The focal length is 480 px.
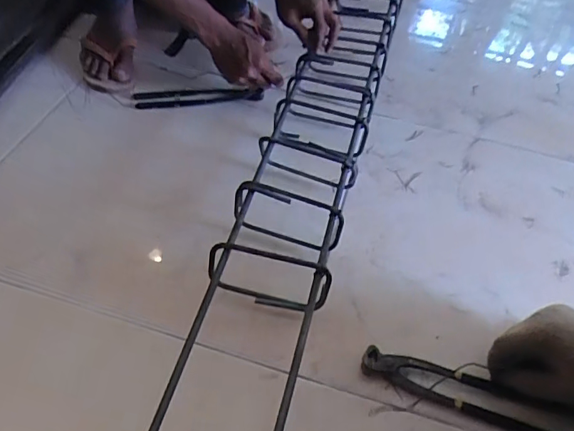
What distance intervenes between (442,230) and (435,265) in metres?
0.076

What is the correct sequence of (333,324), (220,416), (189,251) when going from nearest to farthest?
1. (220,416)
2. (333,324)
3. (189,251)

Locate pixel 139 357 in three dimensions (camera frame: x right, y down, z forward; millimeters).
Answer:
(-169, 162, 545)

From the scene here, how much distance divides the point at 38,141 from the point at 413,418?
0.649m

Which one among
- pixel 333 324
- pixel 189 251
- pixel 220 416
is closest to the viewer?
pixel 220 416

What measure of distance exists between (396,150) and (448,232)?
183 mm

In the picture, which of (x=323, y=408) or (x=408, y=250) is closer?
(x=323, y=408)

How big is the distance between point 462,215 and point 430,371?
11.52 inches

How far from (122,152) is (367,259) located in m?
0.404

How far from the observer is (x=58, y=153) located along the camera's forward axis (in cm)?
73.4

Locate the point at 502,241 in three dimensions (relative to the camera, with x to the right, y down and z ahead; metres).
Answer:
(0.324, 0.039, 0.719)

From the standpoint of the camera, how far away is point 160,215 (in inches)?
26.56

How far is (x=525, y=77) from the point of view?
3.482ft

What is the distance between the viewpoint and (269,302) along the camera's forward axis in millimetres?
579

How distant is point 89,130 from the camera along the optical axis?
726 mm

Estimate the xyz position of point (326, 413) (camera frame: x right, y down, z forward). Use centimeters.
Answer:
(4.3, 21.6, 52.3)

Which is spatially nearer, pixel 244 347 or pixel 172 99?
pixel 244 347

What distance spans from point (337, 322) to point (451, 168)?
0.385 metres

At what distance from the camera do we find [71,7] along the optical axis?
75.9 cm

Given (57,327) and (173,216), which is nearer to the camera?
(57,327)

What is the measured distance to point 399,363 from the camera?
0.551m

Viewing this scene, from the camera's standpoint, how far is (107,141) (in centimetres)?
73.0

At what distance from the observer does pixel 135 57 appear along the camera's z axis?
0.846 m
